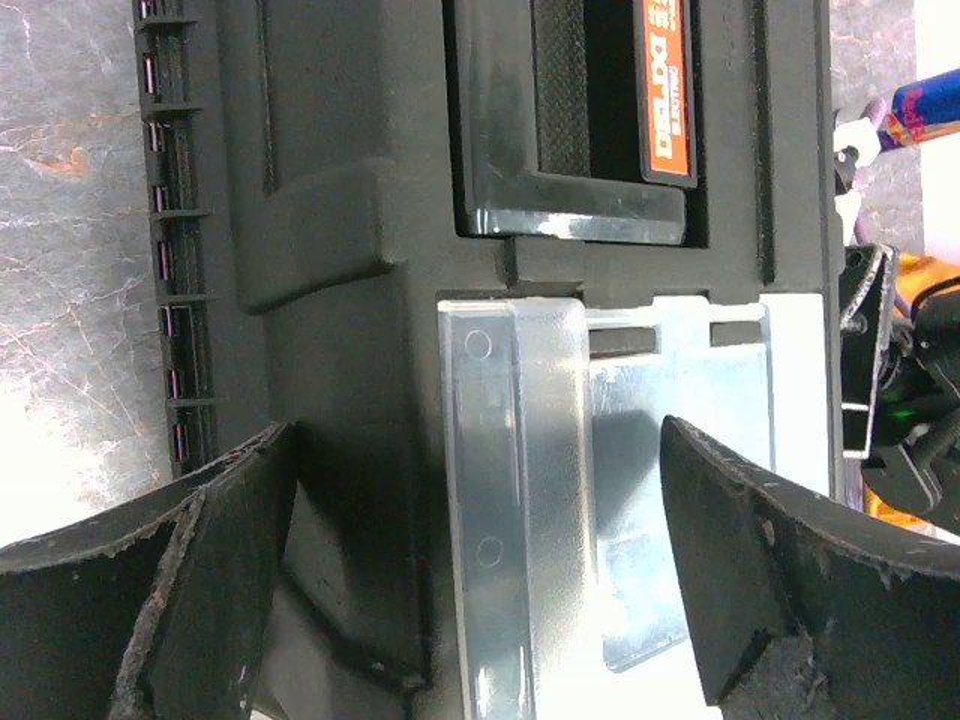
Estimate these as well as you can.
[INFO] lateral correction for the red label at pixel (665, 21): 4.9 cm right
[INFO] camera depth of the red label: 15.6 cm
